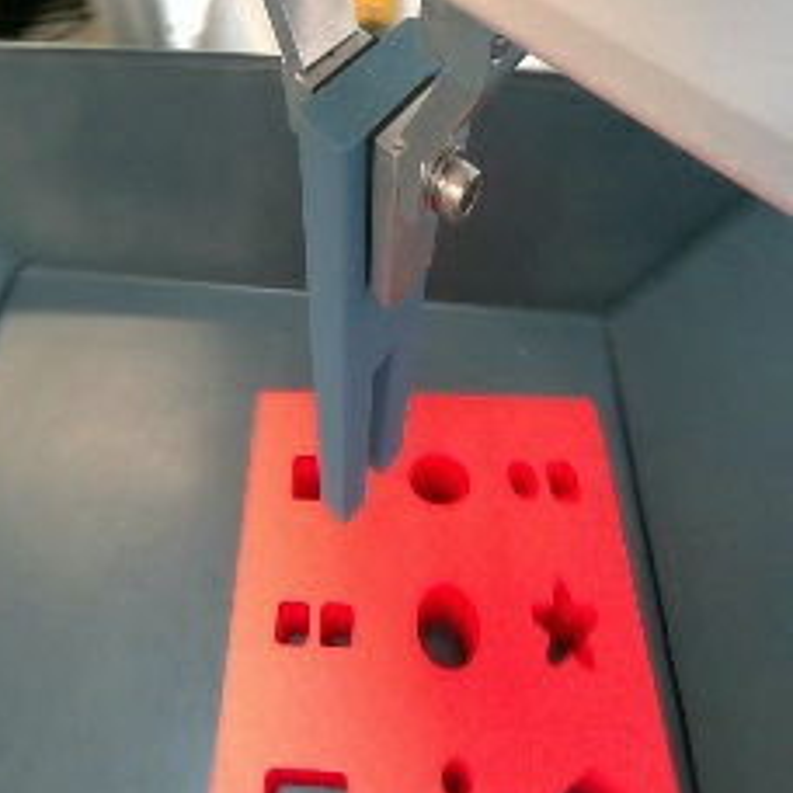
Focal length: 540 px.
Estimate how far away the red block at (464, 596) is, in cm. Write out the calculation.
Actual size ≈ 22.6 cm
Opposite edges: (238, 596), (634, 596)
Size in the image = 634 - 238 = 396 px
Depth = focal length * actual size / size in the image = 540 * 22.6 / 396 = 30.8 cm
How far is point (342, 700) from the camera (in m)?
0.285
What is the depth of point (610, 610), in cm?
30.2
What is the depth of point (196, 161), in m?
0.431
